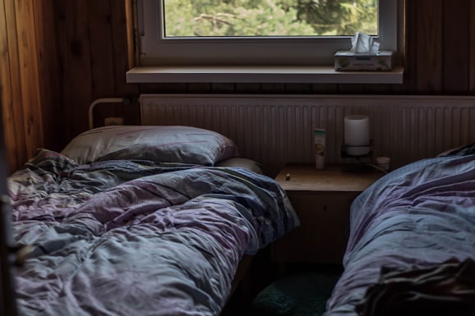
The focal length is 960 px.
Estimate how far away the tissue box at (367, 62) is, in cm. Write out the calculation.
Endpoints: (333, 61), (393, 61)
Actual size ~ 24.6 cm
Size in pixels = 393 - 333 = 60 px
Distance = focal length * actual size / size in pixels = 960 * 24.6 / 60 = 393.6 cm
